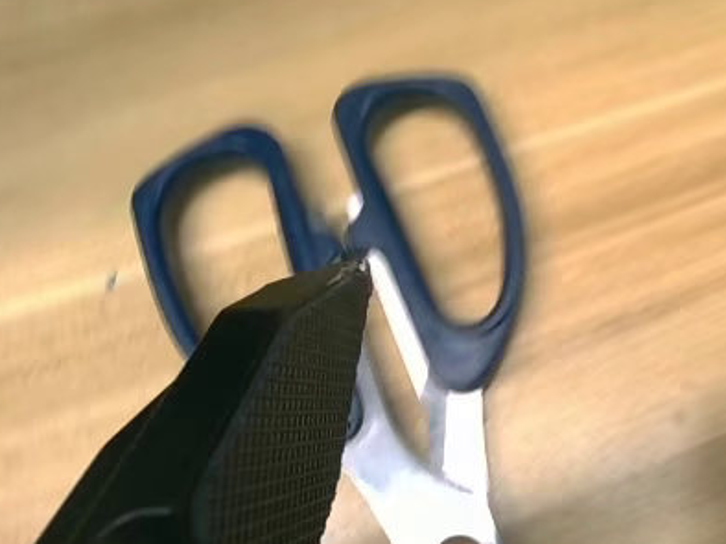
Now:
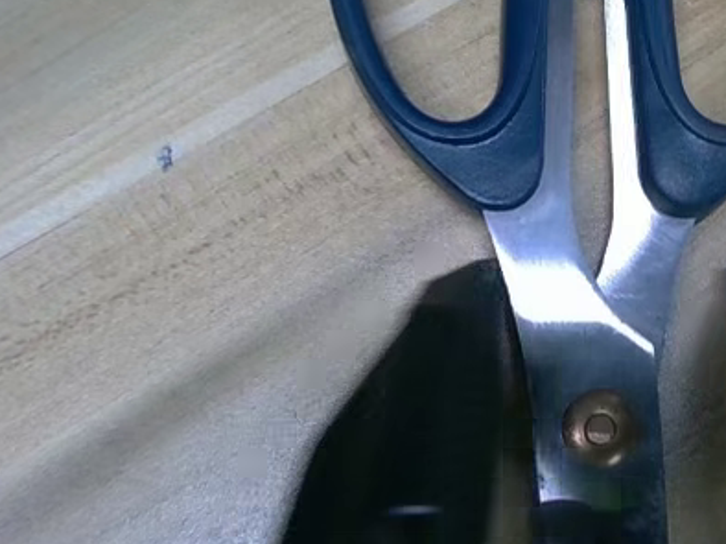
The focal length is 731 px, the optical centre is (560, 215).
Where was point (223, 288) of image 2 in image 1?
[136, 353]
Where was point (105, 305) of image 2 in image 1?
[63, 346]
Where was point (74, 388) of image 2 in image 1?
[25, 394]
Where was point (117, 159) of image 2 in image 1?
[105, 257]
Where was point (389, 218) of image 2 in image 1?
hidden
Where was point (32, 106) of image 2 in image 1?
[70, 212]
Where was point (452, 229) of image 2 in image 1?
hidden
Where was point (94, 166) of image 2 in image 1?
[90, 258]
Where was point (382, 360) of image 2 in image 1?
on the gripper
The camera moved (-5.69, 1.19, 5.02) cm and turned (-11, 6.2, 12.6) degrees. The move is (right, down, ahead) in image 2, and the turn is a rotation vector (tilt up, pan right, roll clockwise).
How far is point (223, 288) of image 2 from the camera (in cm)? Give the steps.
In image 1: (136, 353)
Lens distortion: small
Without the rotation = (136, 353) rotated by (11, -6.2, -12.6) degrees = (66, 317)
Disparity in x = 66 − 223 = -157 px
Pixels from centre = 66 − 560 = -494 px
Depth = (focal length × move right − pixels from centre × move ahead) / disparity = (731 × (-5.69) − (-494) × 5.02) / (-157) = (-4159.39 − (-2479.88)) / (-157) = -1679.51 / (-157) = 10.7 cm
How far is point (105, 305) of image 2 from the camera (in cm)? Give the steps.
In image 1: (63, 346)
Lens distortion: too large to triangulate
Depth ≈ 10.1 cm
